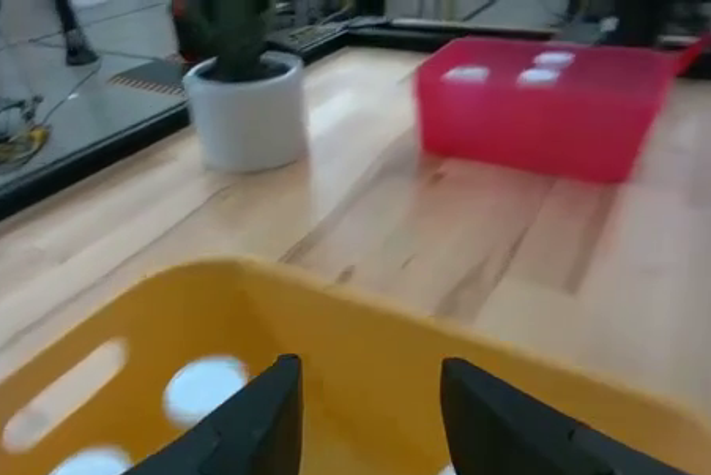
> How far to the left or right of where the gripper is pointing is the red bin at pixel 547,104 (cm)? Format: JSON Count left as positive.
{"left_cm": -14.7}
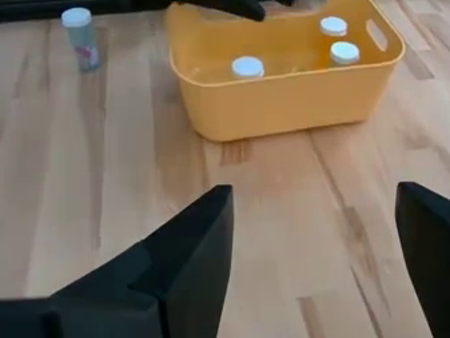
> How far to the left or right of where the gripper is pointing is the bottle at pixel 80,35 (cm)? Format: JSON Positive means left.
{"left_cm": 21.4}
